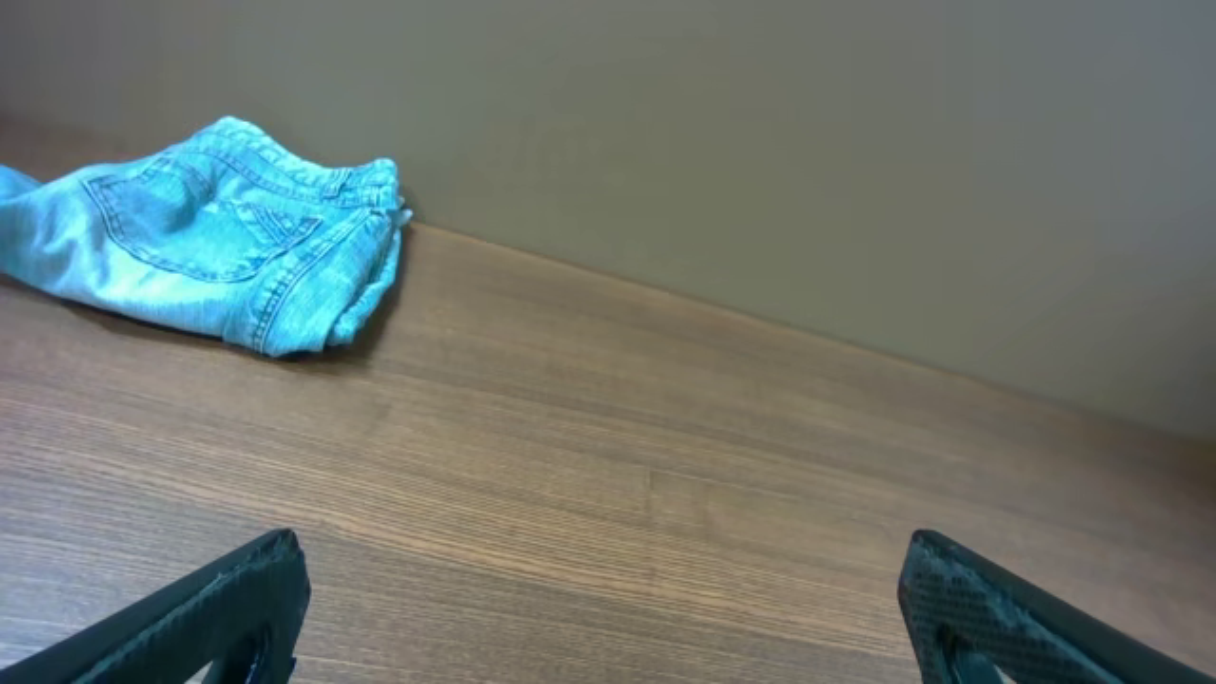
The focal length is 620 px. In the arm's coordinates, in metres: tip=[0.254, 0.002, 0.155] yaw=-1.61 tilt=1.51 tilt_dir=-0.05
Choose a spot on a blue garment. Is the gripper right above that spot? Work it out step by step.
Blue garment: pixel (217, 238)
Going straight down, the gripper lands: below the image
Gap right in the image ≈ -0.238 m
Gap up in the image ≈ 0.332 m
Image right, in the arm's axes = (cos(yaw), sin(yaw)) = (cos(-1.61), sin(-1.61)) = (-0.039, -0.999)
Image up, in the arm's axes = (-sin(yaw), cos(yaw)) = (0.999, -0.039)
Move = gap right * image right + gap up * image up = -0.238 * (-0.039, -0.999) + 0.332 * (0.999, -0.039) = (0.341, 0.225) m
Target = tip + move = (0.254, 0.002) + (0.341, 0.225) = (0.595, 0.227) m
Distance to move = sqrt(0.341^2 + 0.225^2) = 0.409 m
Lined up (within 0.02 m)? 0.409 >= 0.02, so no
